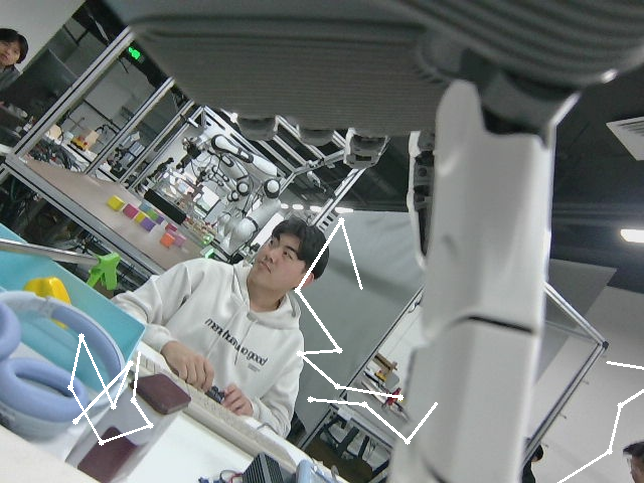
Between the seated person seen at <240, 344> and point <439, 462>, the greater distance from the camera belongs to the seated person seen at <240, 344>.
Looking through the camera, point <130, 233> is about 2.261 m away.
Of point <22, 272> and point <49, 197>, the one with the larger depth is point <49, 197>.
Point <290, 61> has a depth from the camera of 0.088 m.
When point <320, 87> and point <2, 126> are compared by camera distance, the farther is point <2, 126>.
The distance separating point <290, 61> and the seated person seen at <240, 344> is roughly 1.349 m.
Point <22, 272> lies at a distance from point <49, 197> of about 1.358 m.
